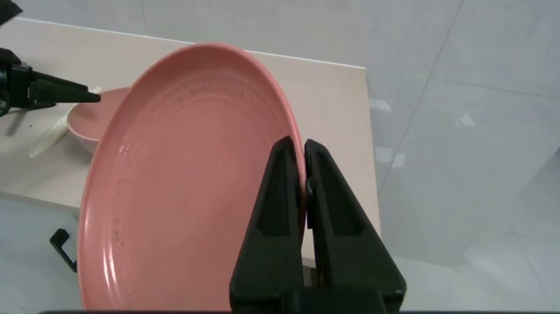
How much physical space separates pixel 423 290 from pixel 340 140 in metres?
0.938

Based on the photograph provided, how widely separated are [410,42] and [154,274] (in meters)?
0.747

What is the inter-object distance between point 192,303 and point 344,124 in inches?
17.57

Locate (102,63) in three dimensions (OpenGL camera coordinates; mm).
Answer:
(-425, 223, -683)

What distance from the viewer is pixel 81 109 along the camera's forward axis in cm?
41.2

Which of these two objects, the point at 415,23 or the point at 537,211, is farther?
the point at 537,211

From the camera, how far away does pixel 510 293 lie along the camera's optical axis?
1.095m

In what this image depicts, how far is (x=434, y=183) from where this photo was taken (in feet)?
3.252

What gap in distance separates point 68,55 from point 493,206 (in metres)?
1.372

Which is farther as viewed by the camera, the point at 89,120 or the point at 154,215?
the point at 89,120

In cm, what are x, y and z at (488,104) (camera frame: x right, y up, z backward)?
(55.5, 13.9, -76.7)

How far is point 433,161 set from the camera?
0.931 m

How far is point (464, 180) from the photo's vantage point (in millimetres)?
956

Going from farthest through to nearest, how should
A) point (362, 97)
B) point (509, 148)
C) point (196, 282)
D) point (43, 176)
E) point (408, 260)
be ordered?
point (408, 260) → point (509, 148) → point (362, 97) → point (43, 176) → point (196, 282)

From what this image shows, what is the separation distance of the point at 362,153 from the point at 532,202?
1475 mm

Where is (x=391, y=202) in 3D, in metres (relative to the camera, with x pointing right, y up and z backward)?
(0.417, -0.170, -1.092)

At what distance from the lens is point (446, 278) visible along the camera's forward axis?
1.149 meters

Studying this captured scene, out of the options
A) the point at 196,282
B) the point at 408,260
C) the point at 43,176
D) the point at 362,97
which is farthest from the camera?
the point at 408,260

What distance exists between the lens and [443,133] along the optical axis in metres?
0.851

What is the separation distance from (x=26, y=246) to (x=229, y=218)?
51.6 centimetres

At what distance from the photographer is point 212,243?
0.159m

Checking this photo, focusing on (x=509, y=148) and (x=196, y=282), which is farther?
(x=509, y=148)

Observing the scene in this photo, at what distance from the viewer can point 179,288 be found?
0.161m
